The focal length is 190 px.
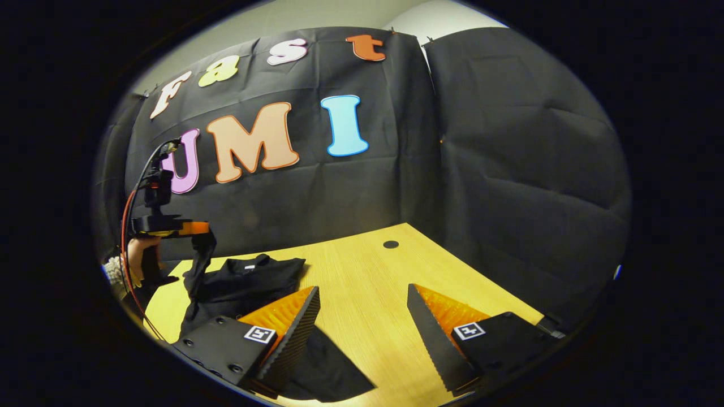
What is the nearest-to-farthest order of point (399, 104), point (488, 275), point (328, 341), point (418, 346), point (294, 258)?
point (418, 346) < point (328, 341) < point (294, 258) < point (399, 104) < point (488, 275)

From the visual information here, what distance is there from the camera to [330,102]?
0.591m

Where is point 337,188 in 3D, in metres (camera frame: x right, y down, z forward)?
(-0.074, -0.143, 0.703)

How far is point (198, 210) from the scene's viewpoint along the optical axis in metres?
0.568

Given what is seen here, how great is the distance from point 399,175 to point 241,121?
699mm

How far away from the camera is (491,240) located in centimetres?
71.9

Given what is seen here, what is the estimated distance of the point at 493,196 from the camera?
664 millimetres

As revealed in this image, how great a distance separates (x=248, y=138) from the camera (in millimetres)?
546

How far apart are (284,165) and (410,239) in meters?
0.548

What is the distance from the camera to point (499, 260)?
68.7cm

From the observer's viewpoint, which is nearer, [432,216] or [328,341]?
[328,341]

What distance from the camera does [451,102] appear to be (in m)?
0.652

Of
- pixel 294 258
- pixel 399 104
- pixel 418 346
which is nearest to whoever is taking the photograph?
pixel 418 346

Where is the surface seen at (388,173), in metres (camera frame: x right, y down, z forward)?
(0.128, -0.224, 0.735)

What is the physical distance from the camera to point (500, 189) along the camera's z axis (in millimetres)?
618

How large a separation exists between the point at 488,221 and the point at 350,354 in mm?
829

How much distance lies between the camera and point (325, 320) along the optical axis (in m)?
0.308

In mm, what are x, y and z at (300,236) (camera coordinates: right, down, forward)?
(-228, 66, 724)

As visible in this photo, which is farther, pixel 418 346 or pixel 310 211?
pixel 310 211

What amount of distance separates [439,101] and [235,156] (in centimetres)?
98.6

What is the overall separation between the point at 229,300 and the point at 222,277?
0.133m

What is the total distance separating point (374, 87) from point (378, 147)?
33.1 centimetres
